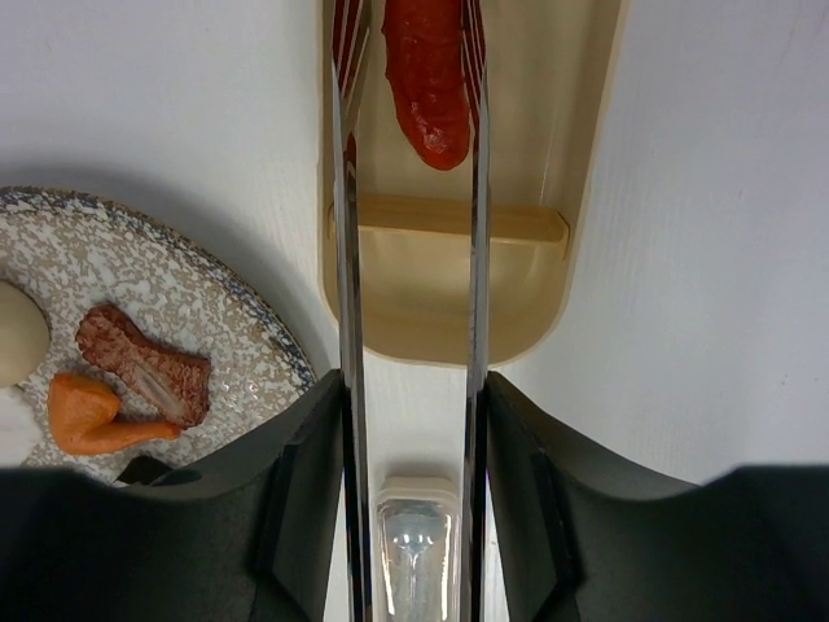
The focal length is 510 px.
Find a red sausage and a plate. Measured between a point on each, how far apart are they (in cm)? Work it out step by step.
Red sausage: at (421, 29), depth ~ 17.5 cm
Plate: at (79, 252), depth ~ 24.8 cm
Gap across the image ~ 18.2 cm
Depth gap = 24.8 - 17.5 = 7.3 cm
Distance = sqrt(gap across the image**2 + depth gap**2) = sqrt(18.2**2 + 7.3**2) = 19.6 cm
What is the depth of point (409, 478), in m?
0.297
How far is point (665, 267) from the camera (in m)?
0.239
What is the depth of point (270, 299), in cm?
26.1
